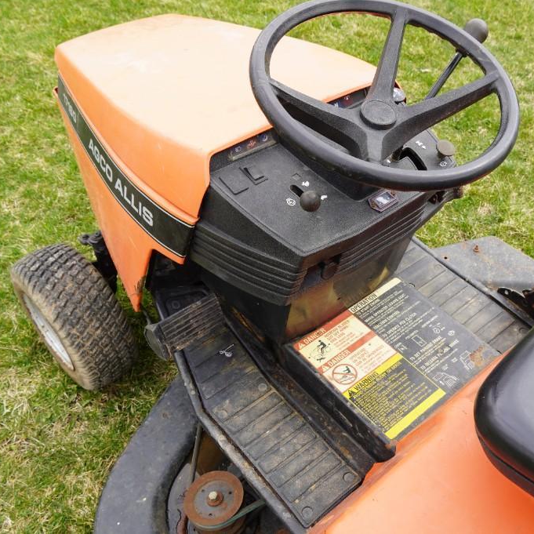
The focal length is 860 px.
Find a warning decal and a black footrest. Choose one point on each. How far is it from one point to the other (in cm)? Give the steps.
Warning decal: at (394, 355), depth ≈ 110.6 cm
Black footrest: at (266, 433), depth ≈ 108.4 cm
Difference in the image plane ≈ 19.0 cm
Depth difference = 110.6 - 108.4 = 2.2 cm
Total distance = sqrt(difference in the image plane^2 + depth difference^2) = sqrt(19.0^2 + 2.2^2) = 19.1 cm
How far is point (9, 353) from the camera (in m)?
1.39
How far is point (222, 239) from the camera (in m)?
0.98
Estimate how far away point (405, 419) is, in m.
1.04
